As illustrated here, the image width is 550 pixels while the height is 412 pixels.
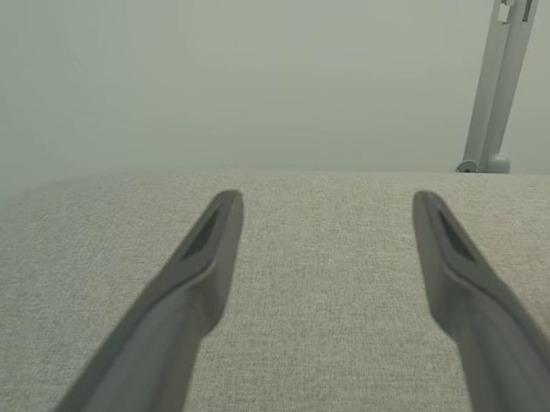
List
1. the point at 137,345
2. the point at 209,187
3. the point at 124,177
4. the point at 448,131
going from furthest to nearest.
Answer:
the point at 448,131, the point at 124,177, the point at 209,187, the point at 137,345

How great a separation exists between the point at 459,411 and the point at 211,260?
180 mm

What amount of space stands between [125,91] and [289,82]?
268 millimetres

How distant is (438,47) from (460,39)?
3.5 cm

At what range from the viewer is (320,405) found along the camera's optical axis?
8.38 inches

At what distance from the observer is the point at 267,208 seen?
365 millimetres

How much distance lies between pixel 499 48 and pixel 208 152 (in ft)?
1.655

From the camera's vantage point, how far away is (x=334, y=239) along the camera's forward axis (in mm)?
320

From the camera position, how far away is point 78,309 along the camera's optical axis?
28.3cm

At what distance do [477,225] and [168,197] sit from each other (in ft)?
0.870

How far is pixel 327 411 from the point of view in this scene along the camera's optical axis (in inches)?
8.28

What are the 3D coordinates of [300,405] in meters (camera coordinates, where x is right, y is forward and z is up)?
(0.013, 0.214, -0.097)

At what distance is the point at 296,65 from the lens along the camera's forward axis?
0.660 m

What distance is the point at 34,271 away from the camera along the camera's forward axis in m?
0.320

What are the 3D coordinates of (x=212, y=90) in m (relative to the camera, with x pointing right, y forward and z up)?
(-0.099, 0.696, 0.188)

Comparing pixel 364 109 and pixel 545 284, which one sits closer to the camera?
pixel 545 284

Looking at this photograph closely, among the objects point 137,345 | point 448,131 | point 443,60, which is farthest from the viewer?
point 448,131

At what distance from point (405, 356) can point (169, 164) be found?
623 millimetres

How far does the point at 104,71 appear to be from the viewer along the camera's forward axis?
695mm

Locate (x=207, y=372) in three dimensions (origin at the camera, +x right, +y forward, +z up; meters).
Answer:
(-0.035, 0.234, -0.088)

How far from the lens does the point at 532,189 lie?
38.3 cm

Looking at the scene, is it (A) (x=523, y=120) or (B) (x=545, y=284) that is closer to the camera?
(B) (x=545, y=284)

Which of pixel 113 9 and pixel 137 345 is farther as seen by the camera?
pixel 113 9
